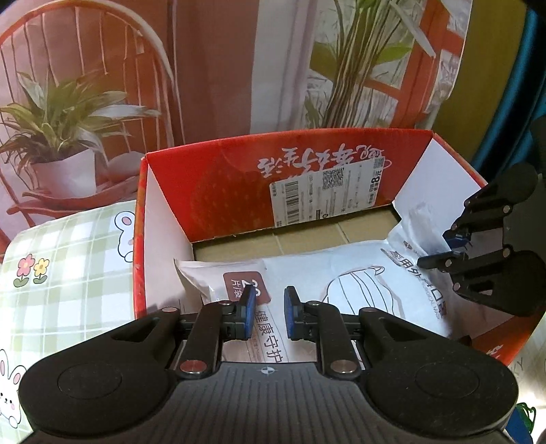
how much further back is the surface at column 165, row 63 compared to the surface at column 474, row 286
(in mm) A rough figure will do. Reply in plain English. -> Measured from the camera, the surface at column 165, row 63 sits behind the surface at column 474, row 286 by 108 mm.
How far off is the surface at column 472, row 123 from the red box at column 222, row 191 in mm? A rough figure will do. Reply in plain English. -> In the real scene, the red box at column 222, row 191 and the surface at column 472, row 123 are separated by 671 mm, point to point.
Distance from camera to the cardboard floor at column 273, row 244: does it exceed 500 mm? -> Nope.
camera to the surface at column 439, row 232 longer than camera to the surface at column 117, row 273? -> Nope.
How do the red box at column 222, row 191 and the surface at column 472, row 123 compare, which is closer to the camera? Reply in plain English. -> Between the red box at column 222, row 191 and the surface at column 472, row 123, the one that comes first in depth is the red box at column 222, row 191.
